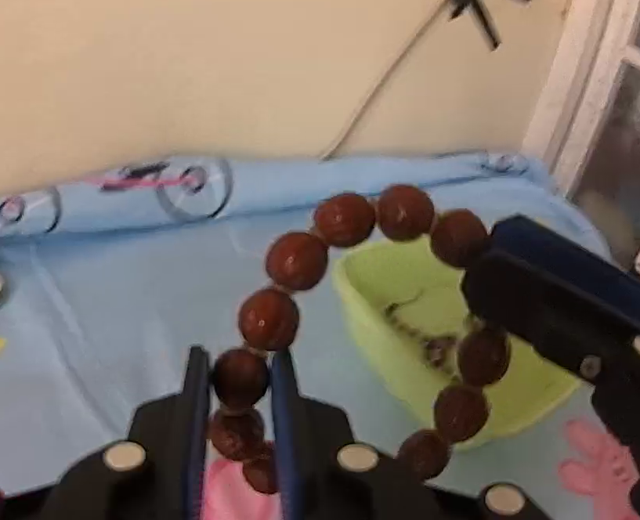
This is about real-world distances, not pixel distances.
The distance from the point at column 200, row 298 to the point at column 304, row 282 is 21.0 centimeters.
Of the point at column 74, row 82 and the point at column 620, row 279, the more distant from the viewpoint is the point at column 74, row 82.
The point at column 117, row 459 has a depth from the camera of 7.0 centimeters.
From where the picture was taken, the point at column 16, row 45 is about 27.3 centimeters away.
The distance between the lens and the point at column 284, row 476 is 8.0 centimeters.
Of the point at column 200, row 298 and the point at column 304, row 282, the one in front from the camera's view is the point at column 304, row 282.
